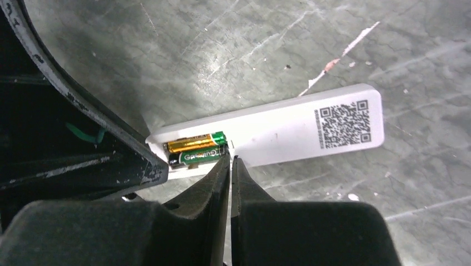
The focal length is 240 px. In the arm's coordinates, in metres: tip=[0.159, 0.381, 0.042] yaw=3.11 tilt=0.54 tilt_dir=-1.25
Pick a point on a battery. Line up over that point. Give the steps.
Battery: at (211, 139)
Going straight down, the gripper lands at: (240, 142)
Gap right in the picture ≈ -0.014 m
Gap up in the picture ≈ 0.010 m
Picture right, in the arm's axes = (cos(yaw), sin(yaw)) = (cos(3.11), sin(3.11)) = (-1.000, 0.032)
Picture up, in the arm's axes = (-sin(yaw), cos(yaw)) = (-0.032, -1.000)
Move = gap right × picture right + gap up × picture up = -0.014 × (-1.000, 0.032) + 0.010 × (-0.032, -1.000) = (0.014, -0.010) m
New position = tip + move = (0.159, 0.381) + (0.014, -0.010) = (0.173, 0.371) m
Length of the move = √(0.014² + (-0.010)²) = 0.017 m
Lined up before the move (within 0.02 m)? 0.017 < 0.02, so yes
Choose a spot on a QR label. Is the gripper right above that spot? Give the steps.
QR label: at (342, 120)
Going straight down, the gripper lands at: (240, 142)
Gap right in the picture ≈ 0.063 m
Gap up in the picture ≈ 0.028 m
Picture right, in the arm's axes = (cos(yaw), sin(yaw)) = (cos(3.11), sin(3.11)) = (-1.000, 0.032)
Picture up, in the arm's axes = (-sin(yaw), cos(yaw)) = (-0.032, -1.000)
Move = gap right × picture right + gap up × picture up = 0.063 × (-1.000, 0.032) + 0.028 × (-0.032, -1.000) = (-0.064, -0.026) m
New position = tip + move = (0.159, 0.381) + (-0.064, -0.026) = (0.095, 0.355) m
Length of the move = √((-0.064)² + (-0.026)²) = 0.069 m
Lined up (within 0.02 m)? 0.069 ≥ 0.02, so no
